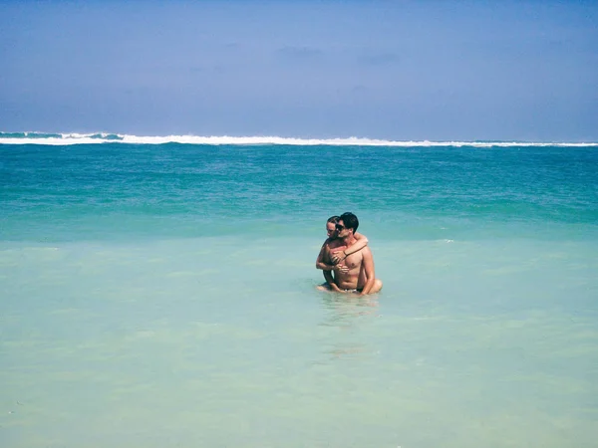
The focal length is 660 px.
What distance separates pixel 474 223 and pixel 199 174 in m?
11.2

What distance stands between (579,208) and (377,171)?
10.0m

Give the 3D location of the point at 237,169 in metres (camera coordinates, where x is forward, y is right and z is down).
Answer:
(23.44, -2.17, -1.92)

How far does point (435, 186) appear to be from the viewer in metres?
18.3

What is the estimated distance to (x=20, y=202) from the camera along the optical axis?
14148 millimetres

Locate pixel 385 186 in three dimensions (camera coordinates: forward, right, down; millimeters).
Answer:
(18234, 2370, -1028)

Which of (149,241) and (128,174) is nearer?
(149,241)

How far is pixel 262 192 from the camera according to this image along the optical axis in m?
16.4

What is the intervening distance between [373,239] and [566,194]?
8.22 meters

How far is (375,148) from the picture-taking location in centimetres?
4788

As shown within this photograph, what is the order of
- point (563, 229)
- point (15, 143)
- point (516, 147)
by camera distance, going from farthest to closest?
point (516, 147) → point (15, 143) → point (563, 229)

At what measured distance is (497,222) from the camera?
12156mm

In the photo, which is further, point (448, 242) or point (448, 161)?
point (448, 161)

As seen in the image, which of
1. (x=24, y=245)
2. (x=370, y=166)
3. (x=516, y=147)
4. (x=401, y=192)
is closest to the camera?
(x=24, y=245)

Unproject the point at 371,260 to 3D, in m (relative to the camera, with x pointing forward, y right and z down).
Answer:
(6.52, 0.71, 0.36)

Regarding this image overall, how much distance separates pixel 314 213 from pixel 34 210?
5510 mm

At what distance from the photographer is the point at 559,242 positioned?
33.4ft

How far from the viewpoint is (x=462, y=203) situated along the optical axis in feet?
48.1

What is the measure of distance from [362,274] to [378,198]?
913cm

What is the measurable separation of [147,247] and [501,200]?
8847 millimetres

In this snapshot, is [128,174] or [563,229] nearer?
[563,229]

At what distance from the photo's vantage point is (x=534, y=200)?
1519 centimetres

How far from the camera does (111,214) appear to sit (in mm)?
12734
